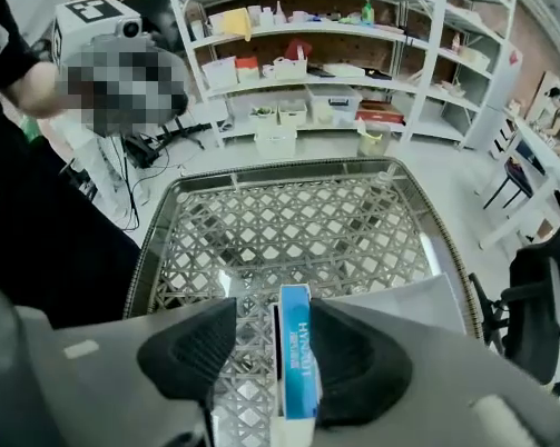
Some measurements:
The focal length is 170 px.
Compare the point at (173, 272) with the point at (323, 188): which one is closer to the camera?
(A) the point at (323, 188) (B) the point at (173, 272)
(B) the point at (173, 272)
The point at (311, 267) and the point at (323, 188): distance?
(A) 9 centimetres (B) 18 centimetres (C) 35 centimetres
(B) 18 centimetres
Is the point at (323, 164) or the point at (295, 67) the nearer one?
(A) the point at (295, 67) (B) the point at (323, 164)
(B) the point at (323, 164)
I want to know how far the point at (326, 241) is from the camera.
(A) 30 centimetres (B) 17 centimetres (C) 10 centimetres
(A) 30 centimetres
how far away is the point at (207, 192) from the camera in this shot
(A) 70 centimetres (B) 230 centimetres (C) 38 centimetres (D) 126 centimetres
(C) 38 centimetres
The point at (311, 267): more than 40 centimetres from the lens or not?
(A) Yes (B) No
(B) No
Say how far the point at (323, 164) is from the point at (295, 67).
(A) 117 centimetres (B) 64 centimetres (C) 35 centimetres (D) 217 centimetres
(A) 117 centimetres
